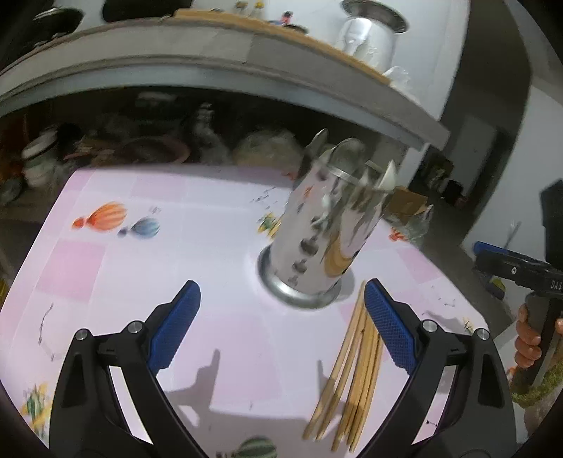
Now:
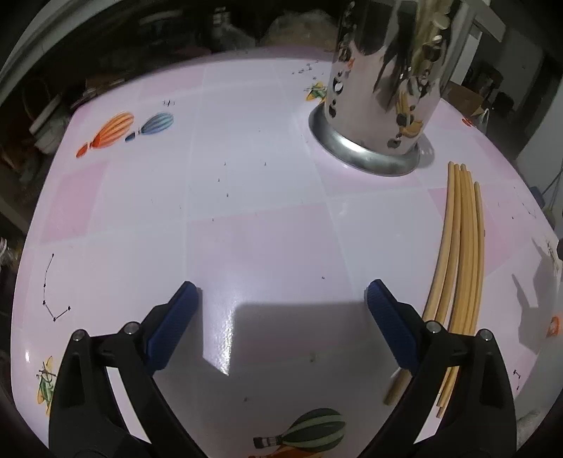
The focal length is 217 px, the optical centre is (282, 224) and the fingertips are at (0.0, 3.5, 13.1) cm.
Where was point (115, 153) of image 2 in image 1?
[109, 242]
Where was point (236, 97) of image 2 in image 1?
[208, 222]
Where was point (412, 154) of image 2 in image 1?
[332, 290]
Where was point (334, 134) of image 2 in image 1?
[275, 277]
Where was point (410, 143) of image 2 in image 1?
[333, 282]
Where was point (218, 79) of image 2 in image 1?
[195, 198]
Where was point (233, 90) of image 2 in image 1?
[205, 214]
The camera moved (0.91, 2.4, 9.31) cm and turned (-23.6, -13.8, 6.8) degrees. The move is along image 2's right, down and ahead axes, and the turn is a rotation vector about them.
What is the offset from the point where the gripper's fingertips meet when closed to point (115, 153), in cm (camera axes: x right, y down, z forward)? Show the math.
In image 1: (109, 242)
Lens distortion: too large to triangulate
Depth ≈ 17.4 cm
Right of the camera ≈ -18.2 cm
Down from the camera ≈ -7.7 cm
Offset = (right, down, depth) - fingertips = (-18.2, -7.7, 17.4) - (0.0, 3.5, 13.1) = (-18.2, -11.2, 4.3) cm
Is that point where the fingertips would close? no
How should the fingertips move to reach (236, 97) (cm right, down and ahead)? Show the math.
In image 1: (208, 222)
Lens distortion: too large to triangulate
Depth ≈ 21.9 cm
Right of the camera ≈ -5.3 cm
Down from the camera ≈ -14.9 cm
Offset = (right, down, depth) - fingertips = (-5.3, -14.9, 21.9) - (0.0, 3.5, 13.1) = (-5.3, -18.4, 8.8) cm
Is that point where the fingertips would close? no
